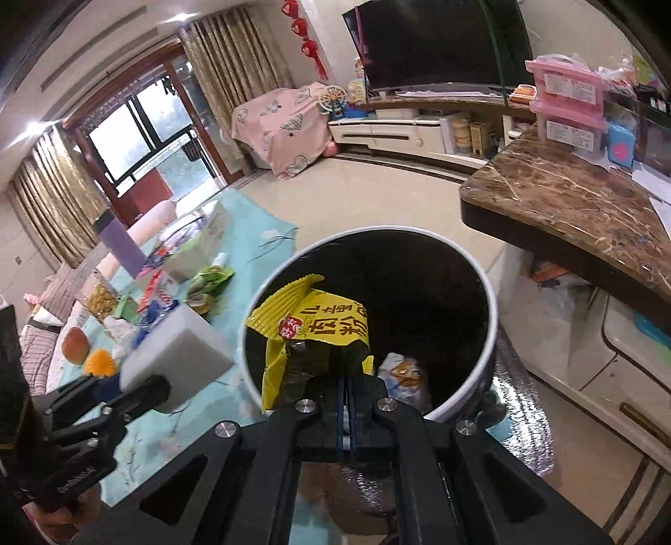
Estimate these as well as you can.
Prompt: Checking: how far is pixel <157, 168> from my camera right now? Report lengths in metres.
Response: 2.93 m.

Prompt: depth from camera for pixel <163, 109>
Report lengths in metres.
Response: 2.40 m.

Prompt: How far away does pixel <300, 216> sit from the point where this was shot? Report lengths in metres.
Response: 1.54 m.

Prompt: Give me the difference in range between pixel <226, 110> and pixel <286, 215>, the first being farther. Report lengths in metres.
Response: 0.57 m.

